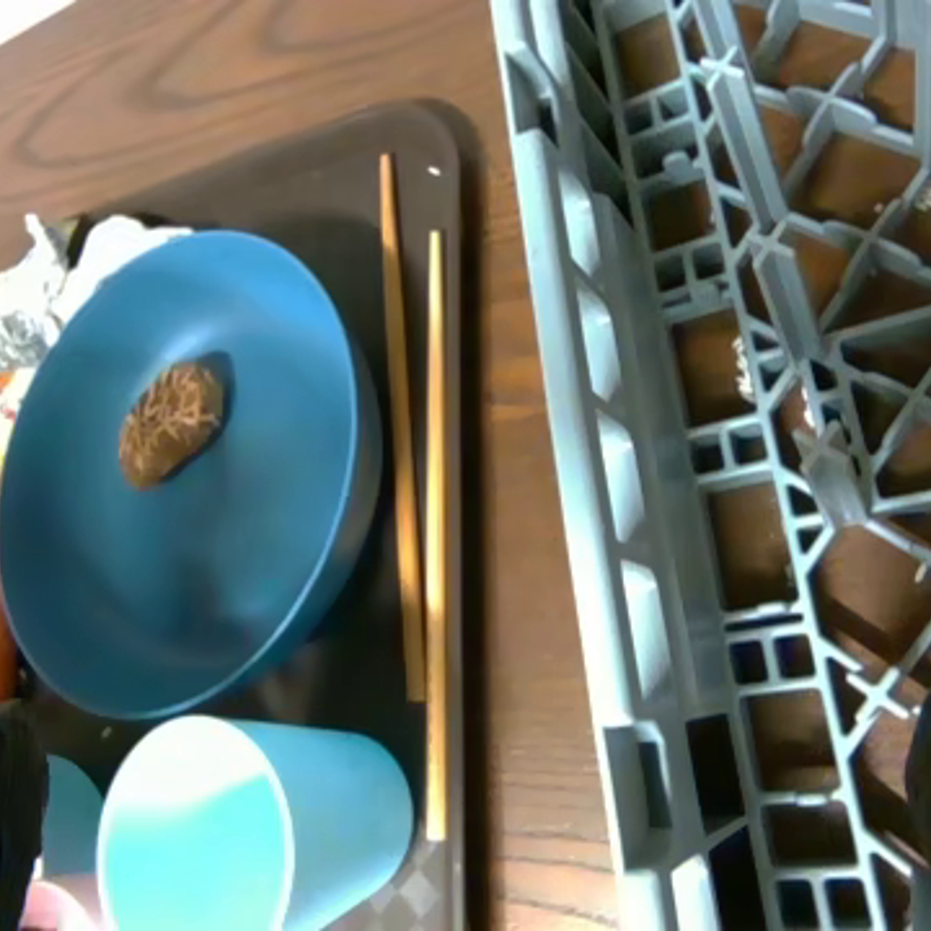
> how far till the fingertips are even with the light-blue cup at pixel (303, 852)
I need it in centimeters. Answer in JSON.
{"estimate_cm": 9.6}
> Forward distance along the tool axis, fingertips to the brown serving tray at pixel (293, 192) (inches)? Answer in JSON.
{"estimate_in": 14.0}
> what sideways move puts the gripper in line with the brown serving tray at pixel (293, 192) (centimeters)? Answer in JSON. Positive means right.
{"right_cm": -9.5}
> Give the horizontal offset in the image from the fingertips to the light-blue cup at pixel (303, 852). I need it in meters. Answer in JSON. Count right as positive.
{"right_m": -0.051}
